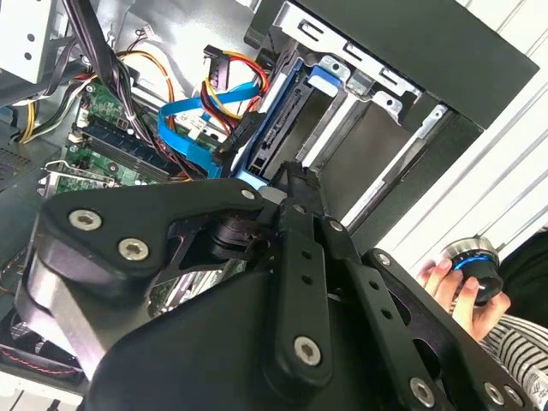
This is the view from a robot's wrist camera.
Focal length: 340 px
viewer distance to the spot at (254, 317): 7.4 cm
depth to the spot at (271, 21): 15.7 cm
the spot at (271, 21) distance from the spot at (254, 317): 13.7 cm
distance between the spot at (530, 267) and the spot at (17, 359): 83.6 cm
camera-nearest of the spot at (109, 136) and the spot at (375, 359): the spot at (375, 359)
closest to lens, the spot at (337, 252) or the spot at (530, 267): the spot at (337, 252)
the spot at (17, 359) depth: 31.7 cm
straight-line distance the spot at (337, 252) to the spot at (109, 136): 29.4 cm
